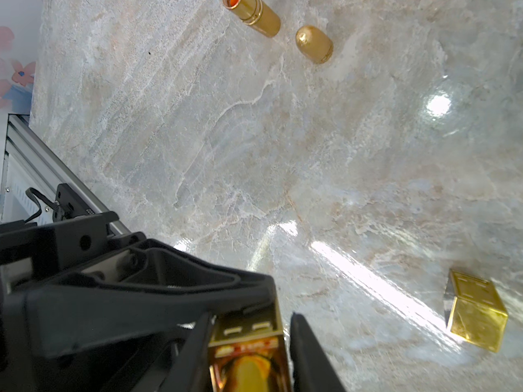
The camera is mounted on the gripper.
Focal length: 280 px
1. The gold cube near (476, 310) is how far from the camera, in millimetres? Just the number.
149
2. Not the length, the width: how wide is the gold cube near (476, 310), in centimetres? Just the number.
3.8
